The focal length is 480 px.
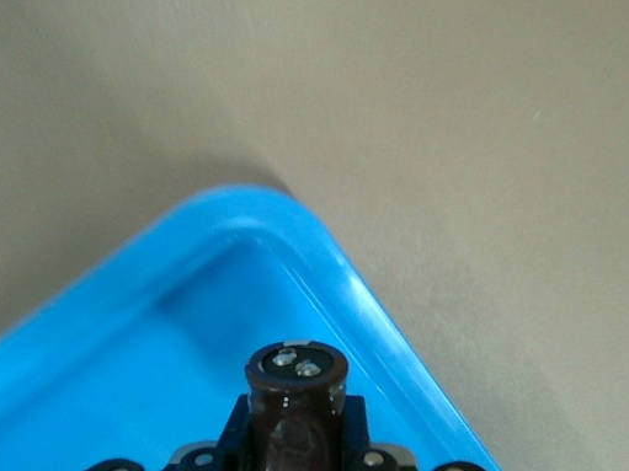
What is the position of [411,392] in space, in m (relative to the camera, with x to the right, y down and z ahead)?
(0.038, 0.062, 0.184)

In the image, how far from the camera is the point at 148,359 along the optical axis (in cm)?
20.2

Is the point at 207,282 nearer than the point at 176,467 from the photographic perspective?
No

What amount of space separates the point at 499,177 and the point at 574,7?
73 millimetres

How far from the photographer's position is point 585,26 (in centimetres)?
19.4

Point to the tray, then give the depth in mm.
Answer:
(118, 367), 201 mm

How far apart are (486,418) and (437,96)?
0.500ft

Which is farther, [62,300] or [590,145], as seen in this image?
[590,145]

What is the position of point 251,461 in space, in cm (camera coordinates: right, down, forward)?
(-1.9, 6.8, 13.9)

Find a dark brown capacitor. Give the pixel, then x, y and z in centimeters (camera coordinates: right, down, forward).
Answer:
[292, 427], at (-0.6, 5.3, 12.8)

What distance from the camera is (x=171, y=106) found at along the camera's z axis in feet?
0.61

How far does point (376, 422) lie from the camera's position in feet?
0.72

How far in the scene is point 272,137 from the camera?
191 mm

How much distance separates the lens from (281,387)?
12.7 centimetres

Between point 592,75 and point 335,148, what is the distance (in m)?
0.11

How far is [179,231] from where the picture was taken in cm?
16.3

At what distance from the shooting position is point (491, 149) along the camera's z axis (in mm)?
200

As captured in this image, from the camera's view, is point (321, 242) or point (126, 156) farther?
point (126, 156)

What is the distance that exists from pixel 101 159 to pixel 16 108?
3.4 cm
